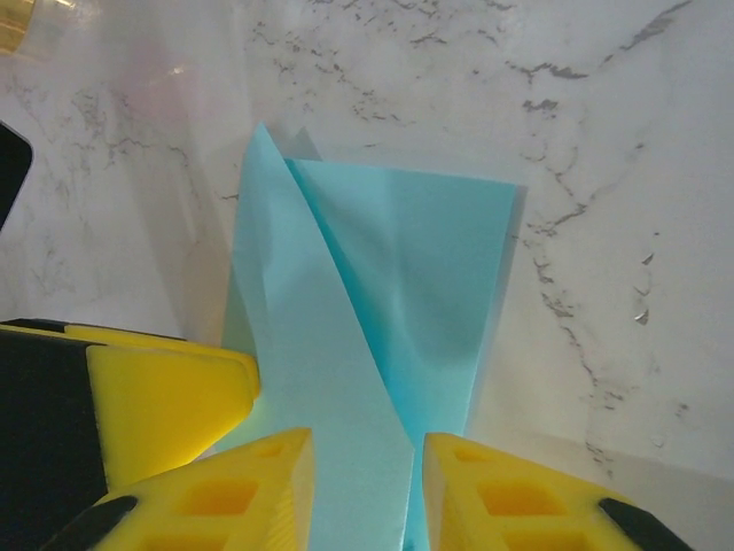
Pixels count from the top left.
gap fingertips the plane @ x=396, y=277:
0.04 meters
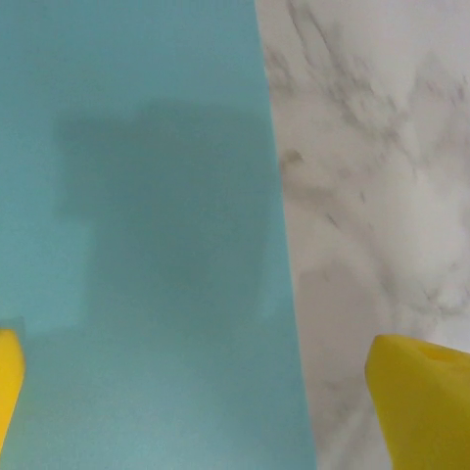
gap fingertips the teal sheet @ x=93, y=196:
0.05 meters
